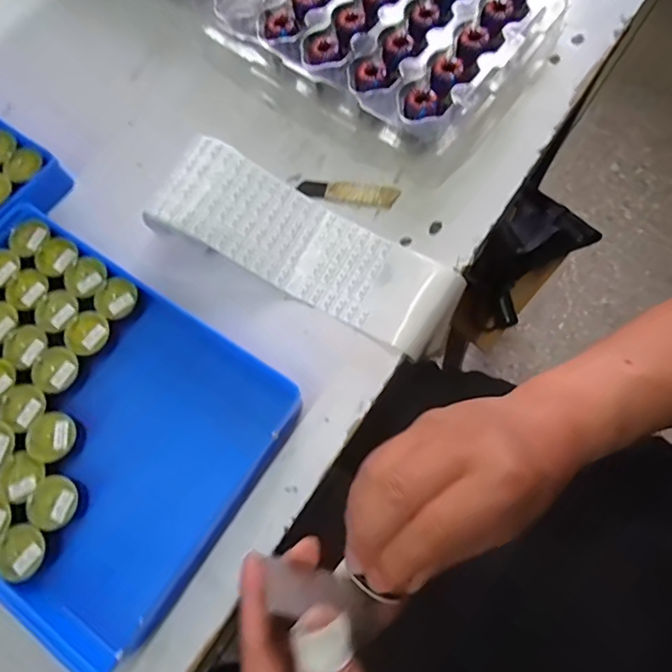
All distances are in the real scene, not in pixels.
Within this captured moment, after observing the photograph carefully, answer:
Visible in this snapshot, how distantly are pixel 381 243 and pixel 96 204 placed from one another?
283mm

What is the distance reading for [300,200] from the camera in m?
0.449

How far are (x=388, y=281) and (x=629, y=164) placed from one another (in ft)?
3.829

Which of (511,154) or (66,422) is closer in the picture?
(66,422)

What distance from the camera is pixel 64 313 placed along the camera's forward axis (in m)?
0.428

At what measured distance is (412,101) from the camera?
1.382 ft

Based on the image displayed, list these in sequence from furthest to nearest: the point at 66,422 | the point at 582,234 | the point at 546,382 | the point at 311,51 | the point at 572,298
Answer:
the point at 572,298 > the point at 582,234 > the point at 311,51 > the point at 66,422 > the point at 546,382

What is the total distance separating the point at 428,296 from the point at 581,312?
87.4 centimetres

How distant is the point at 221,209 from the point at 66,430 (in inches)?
8.42

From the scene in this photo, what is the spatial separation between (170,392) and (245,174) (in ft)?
0.657

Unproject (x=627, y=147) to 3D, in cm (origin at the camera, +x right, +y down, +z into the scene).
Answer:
(78.8, -51.2, 126.3)

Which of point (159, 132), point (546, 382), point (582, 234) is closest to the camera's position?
point (546, 382)

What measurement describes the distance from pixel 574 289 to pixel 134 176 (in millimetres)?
1044

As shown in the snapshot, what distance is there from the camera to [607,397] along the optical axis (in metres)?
0.302

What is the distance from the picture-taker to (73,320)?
1.394 ft

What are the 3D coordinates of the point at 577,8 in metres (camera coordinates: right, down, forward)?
(0.261, -0.355, 0.498)

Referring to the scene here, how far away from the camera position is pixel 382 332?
422 millimetres

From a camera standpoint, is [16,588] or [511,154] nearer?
[16,588]

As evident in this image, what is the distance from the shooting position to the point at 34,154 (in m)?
0.481

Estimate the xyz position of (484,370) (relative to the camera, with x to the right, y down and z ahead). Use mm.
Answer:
(355, 78, 1166)

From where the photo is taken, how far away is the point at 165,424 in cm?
42.8

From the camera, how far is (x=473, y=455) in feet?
0.827
